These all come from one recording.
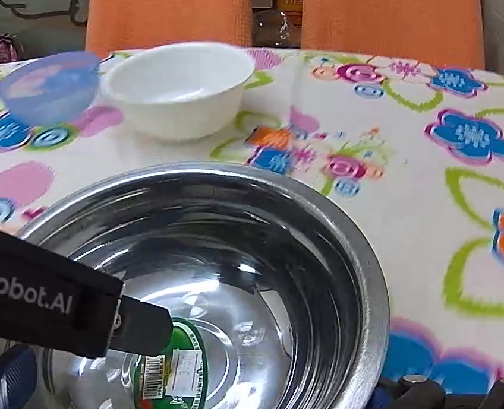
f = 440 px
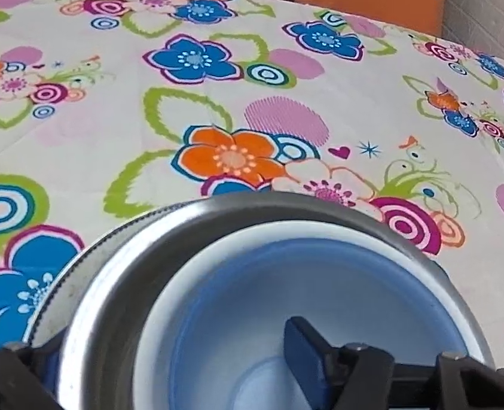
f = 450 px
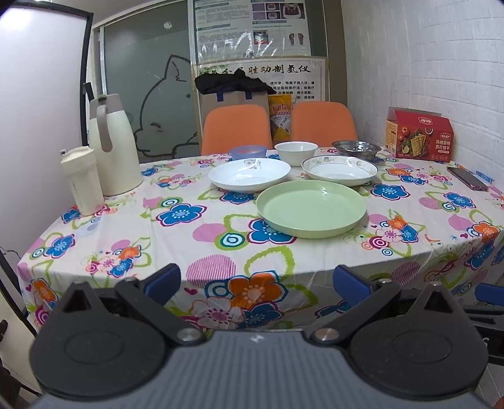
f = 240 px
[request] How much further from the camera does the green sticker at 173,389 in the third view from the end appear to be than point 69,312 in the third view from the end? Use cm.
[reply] 4.2 centimetres.
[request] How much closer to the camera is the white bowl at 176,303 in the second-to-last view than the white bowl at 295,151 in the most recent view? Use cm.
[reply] 44.2 centimetres.
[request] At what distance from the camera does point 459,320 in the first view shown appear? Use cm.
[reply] 20.6 centimetres.
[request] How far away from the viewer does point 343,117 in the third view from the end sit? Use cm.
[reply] 35.7 centimetres.
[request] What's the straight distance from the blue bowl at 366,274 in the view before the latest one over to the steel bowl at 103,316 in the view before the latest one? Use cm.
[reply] 8.9 centimetres.
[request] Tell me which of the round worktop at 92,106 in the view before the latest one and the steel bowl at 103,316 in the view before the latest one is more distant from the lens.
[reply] The round worktop.
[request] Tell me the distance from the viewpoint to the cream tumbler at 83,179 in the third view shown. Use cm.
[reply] 39.1 centimetres.
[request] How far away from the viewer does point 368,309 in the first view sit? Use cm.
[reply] 12.2 centimetres.
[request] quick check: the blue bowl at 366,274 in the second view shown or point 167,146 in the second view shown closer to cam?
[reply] The blue bowl at 366,274 in the second view shown.
